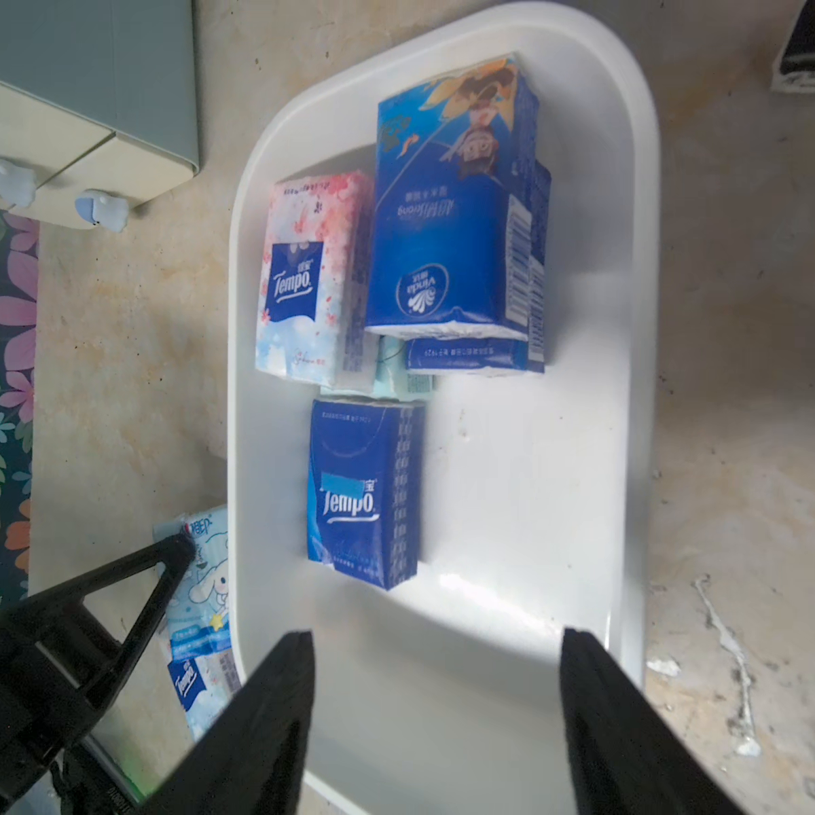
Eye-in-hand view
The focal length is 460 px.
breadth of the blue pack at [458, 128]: 49mm
